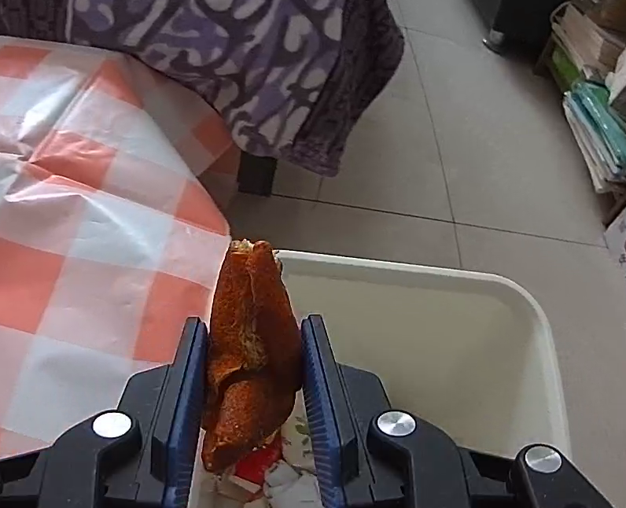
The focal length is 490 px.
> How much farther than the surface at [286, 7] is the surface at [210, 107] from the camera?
Approx. 0.095 meters.
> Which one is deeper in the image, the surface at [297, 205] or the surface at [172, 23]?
The surface at [297, 205].
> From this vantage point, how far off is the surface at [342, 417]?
Approx. 0.085 meters.
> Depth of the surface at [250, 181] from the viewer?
Approx. 0.642 meters.
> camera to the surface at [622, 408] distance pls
Approx. 0.576 meters.
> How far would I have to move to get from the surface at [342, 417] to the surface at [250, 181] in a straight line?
Approx. 0.578 meters.
